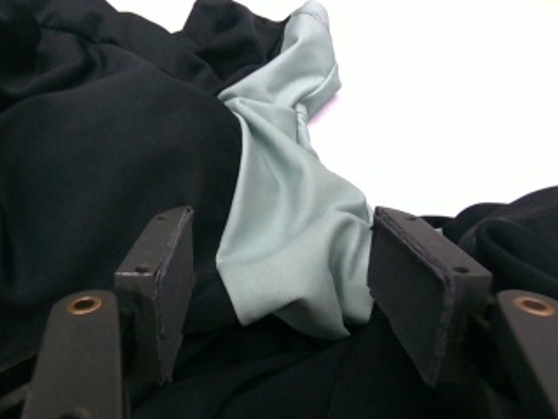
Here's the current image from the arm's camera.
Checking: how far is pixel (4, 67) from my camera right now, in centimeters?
17.8 cm.
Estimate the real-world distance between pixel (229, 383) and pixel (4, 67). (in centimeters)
18.8 cm.
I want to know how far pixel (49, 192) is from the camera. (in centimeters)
13.3 cm.
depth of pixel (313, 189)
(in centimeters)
15.2 cm.
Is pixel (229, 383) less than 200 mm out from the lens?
Yes.
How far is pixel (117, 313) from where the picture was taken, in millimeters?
62 mm.
